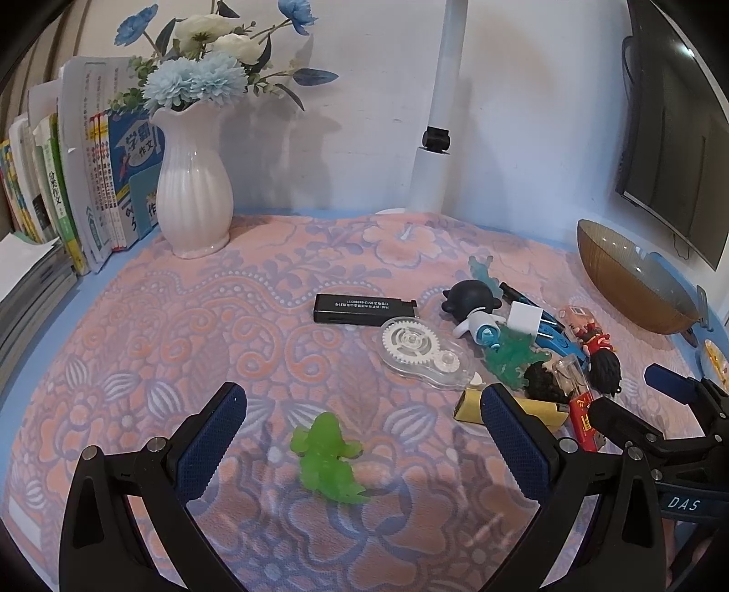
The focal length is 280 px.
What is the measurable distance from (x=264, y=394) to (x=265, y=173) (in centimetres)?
35.7

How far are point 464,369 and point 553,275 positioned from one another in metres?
0.25

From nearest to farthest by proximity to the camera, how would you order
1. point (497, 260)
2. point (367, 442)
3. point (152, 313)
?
point (367, 442) → point (152, 313) → point (497, 260)

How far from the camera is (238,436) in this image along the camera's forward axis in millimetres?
132

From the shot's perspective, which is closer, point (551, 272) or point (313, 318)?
point (313, 318)

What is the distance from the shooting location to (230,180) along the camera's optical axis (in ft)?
1.26

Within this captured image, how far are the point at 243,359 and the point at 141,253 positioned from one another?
248mm

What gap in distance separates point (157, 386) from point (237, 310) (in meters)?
0.09

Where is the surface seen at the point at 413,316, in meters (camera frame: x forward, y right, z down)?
(0.213, 0.039, 0.010)

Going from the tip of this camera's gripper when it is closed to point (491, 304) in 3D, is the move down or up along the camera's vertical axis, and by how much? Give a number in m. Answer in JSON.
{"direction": "up", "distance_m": 0.034}

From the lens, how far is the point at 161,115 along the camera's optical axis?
164 millimetres

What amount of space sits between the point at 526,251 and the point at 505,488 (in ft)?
1.07

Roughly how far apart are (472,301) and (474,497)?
5.82 inches

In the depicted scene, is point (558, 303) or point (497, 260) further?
point (497, 260)

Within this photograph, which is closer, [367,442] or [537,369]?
[367,442]

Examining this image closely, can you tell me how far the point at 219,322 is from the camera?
0.646 feet

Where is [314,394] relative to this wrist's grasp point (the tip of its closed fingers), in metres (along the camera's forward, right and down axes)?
(0.031, -0.029, 0.020)

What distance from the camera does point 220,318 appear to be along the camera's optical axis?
20.0 centimetres

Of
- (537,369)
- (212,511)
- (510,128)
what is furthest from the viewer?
(510,128)

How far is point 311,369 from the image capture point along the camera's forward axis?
0.577ft

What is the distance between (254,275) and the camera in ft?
0.81

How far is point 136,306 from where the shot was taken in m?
0.20

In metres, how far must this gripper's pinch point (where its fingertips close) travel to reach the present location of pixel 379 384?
0.05

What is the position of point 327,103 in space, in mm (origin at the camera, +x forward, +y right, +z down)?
(323, -49, -287)

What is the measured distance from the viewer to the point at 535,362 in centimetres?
17.2

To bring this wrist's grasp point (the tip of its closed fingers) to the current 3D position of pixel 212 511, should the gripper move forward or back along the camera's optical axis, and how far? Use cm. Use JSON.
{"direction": "back", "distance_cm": 3.5}

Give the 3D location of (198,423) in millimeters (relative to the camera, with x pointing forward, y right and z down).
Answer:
(73, -52, 38)
